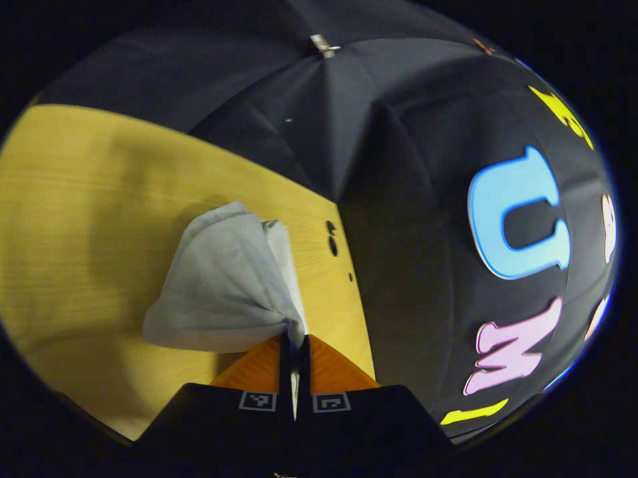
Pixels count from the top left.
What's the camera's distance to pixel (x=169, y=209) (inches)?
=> 6.4 inches.
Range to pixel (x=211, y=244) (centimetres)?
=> 14.8 centimetres.
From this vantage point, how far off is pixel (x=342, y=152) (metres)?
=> 0.468 metres.
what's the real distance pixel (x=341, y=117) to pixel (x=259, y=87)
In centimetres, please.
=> 20.9 centimetres.
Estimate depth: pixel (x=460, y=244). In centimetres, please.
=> 39.5 centimetres.
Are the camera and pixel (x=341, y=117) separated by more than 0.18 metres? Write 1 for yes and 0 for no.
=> 1
